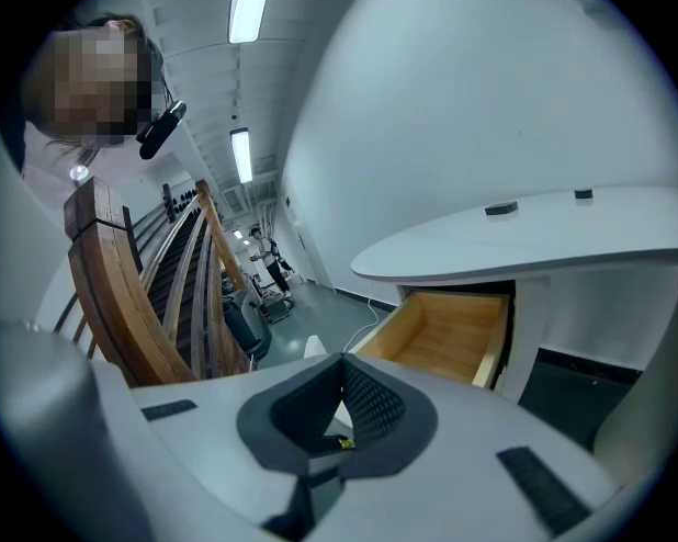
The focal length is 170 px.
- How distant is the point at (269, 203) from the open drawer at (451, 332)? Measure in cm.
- 445.8 cm.
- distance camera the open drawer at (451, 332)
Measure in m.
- 0.342 m.
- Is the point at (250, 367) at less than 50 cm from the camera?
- No.
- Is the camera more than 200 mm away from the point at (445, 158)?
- Yes.
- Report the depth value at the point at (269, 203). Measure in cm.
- 384.8 cm.
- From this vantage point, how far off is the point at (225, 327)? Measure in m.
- 1.216 m.
